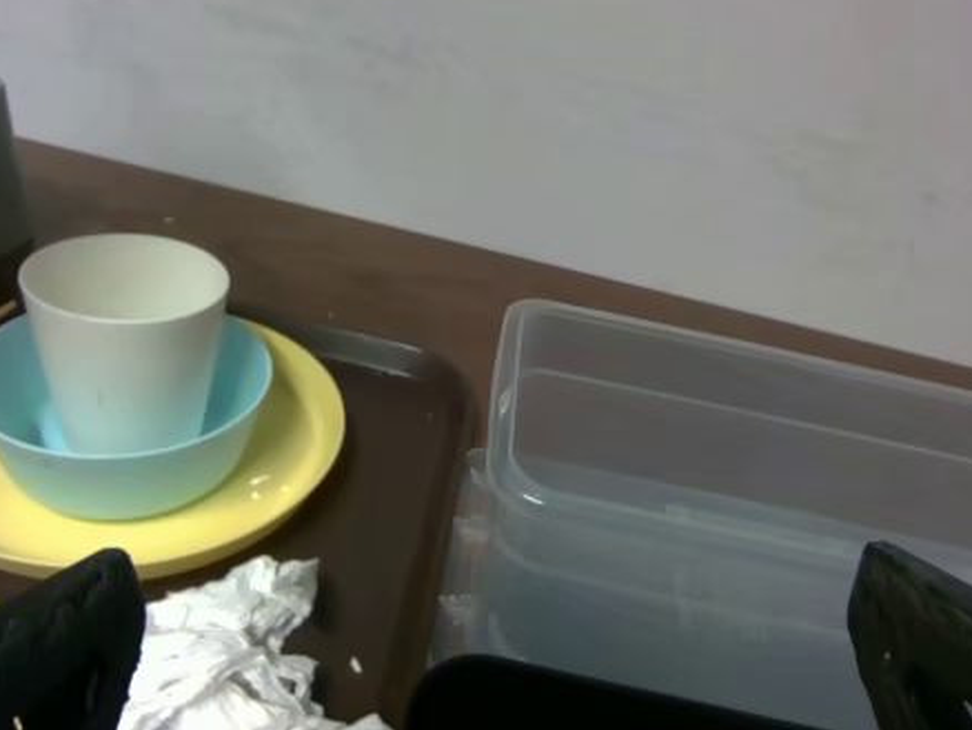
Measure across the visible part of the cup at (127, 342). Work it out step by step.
Real size ≈ 6.4 cm
Opposite edges: (38, 350), (217, 334)
Size in pixels = √((217 - 38)² + (350 - 334)²) = 180 px
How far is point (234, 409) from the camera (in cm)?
31.6
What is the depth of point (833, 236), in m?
0.57
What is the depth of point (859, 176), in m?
0.55
